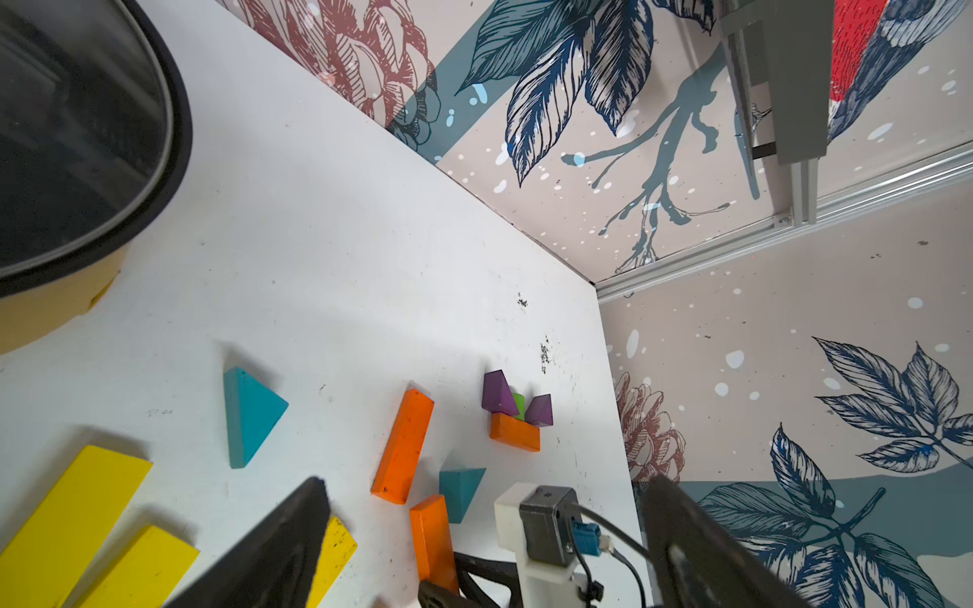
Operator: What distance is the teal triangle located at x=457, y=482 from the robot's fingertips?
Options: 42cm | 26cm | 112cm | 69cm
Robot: 26cm
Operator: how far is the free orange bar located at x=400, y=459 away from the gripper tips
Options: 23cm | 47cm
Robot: 23cm
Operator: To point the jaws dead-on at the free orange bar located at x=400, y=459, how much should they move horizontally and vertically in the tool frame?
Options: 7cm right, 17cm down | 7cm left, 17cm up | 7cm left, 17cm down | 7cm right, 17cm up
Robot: 7cm left, 17cm down
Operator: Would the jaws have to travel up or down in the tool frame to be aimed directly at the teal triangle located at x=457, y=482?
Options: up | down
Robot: down
